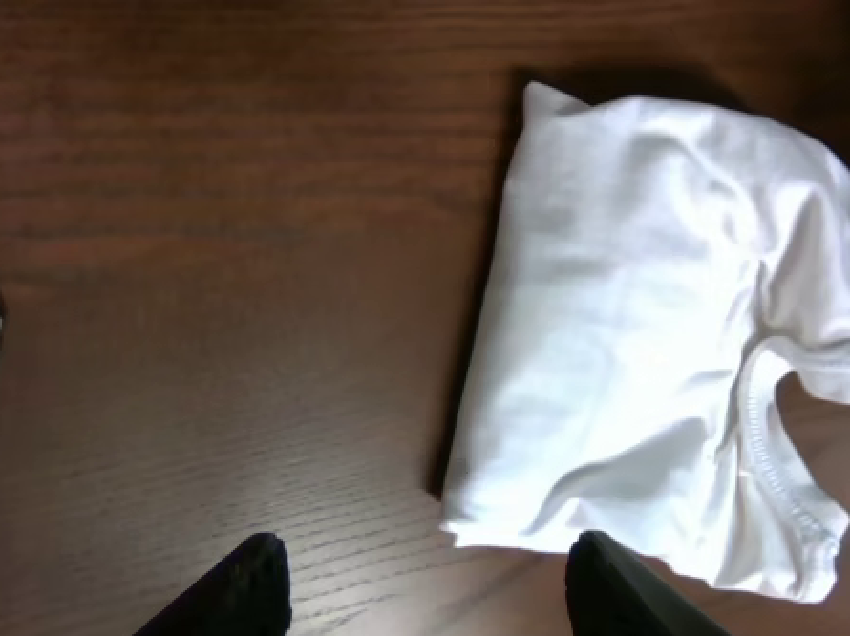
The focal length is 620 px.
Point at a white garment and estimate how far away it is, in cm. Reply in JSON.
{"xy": [686, 285], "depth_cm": 29.0}
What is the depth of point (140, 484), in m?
0.26
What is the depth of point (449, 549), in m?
0.32
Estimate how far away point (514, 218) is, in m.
0.28
